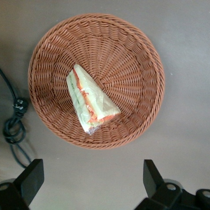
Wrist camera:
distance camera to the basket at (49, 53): 372 millimeters
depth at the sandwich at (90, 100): 324 millimeters
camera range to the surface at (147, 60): 351 millimeters
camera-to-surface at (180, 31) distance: 360 millimeters
